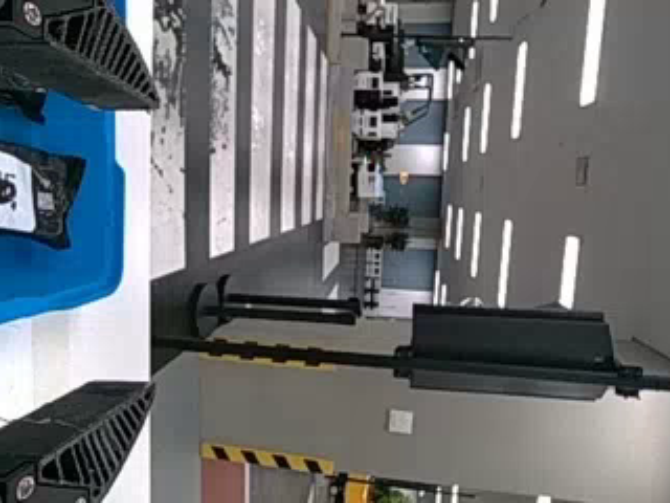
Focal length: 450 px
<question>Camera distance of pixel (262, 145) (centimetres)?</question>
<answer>364.0 centimetres</answer>
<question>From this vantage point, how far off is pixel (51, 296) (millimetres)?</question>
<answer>347 millimetres</answer>
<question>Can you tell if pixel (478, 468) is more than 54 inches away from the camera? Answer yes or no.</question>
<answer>yes</answer>
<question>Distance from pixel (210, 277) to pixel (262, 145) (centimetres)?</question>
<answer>136.7 centimetres</answer>
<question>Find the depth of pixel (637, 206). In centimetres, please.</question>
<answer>314.9 centimetres</answer>
